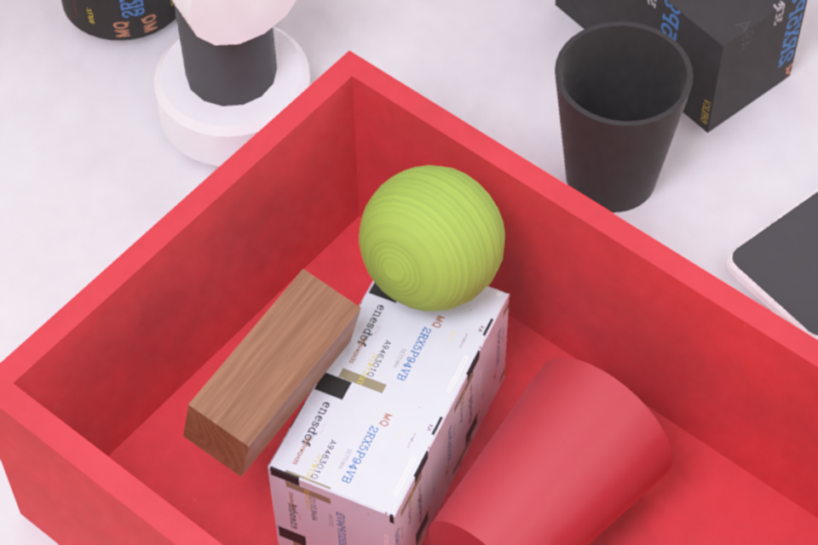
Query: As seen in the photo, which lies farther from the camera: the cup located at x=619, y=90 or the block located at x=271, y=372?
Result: the cup
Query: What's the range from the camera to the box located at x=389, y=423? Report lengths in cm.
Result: 89.3 cm
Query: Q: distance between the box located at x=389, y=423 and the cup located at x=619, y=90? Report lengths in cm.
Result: 27.0 cm
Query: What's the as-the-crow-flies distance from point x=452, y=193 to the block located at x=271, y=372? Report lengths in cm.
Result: 11.7 cm
